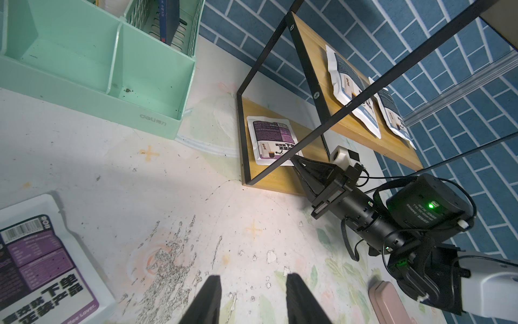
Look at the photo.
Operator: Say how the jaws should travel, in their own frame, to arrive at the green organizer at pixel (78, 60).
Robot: To get to the green organizer: 21.2 cm left, 10.4 cm up and 19.3 cm forward.
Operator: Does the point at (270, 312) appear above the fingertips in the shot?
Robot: No.
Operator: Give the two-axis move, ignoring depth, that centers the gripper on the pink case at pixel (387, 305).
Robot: Move 27.1 cm right and 29.6 cm down.
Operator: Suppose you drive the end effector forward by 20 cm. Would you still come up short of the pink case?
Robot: No.
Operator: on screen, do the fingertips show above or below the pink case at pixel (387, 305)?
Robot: In the image, the fingertips are above the pink case at pixel (387, 305).
